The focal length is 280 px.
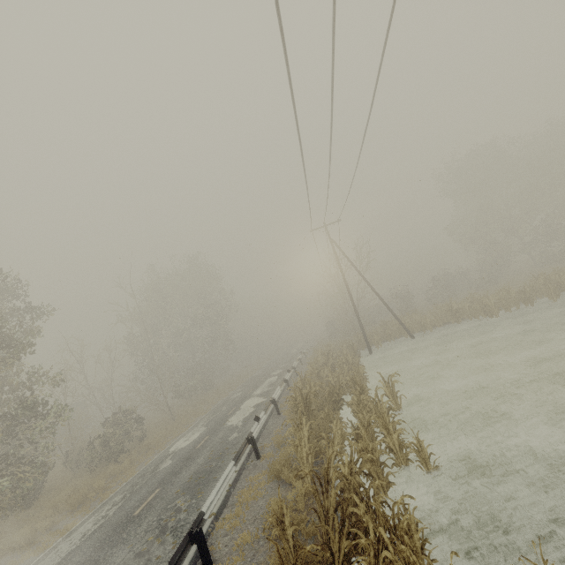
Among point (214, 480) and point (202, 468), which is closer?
point (214, 480)

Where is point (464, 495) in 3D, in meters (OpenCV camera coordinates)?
(4.29, 5.02, 6.65)

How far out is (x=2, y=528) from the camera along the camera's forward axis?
14445 mm

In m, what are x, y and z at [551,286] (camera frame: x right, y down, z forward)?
(17.51, 0.26, 18.41)

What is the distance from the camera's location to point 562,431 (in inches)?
295

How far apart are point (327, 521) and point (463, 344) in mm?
15983

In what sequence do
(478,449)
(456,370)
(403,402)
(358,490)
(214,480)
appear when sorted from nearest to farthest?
(358,490) → (478,449) → (214,480) → (403,402) → (456,370)

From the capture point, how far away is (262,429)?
1473 centimetres

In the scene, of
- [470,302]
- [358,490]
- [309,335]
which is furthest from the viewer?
[309,335]

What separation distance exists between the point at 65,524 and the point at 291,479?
463 inches

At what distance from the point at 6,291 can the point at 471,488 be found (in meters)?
22.9

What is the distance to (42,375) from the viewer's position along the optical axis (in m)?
14.5

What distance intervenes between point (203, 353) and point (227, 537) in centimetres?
3076

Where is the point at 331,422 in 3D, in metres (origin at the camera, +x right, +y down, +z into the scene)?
(2.02, 5.77, 11.66)

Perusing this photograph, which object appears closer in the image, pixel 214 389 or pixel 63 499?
pixel 63 499

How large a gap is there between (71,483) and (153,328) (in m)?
17.1

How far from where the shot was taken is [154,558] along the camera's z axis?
7.42 m

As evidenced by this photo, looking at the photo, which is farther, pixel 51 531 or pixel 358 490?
pixel 51 531

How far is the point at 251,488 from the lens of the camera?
9.31 meters

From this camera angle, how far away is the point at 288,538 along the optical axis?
538cm
